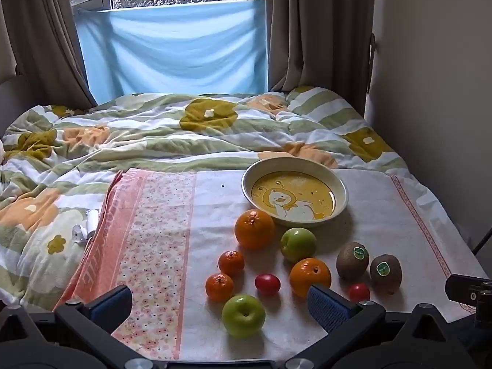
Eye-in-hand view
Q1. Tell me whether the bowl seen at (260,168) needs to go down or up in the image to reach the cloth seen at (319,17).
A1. Up

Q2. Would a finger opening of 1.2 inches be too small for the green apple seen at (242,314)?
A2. Yes

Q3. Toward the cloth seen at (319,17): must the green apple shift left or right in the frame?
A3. Right

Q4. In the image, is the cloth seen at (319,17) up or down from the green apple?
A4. Up

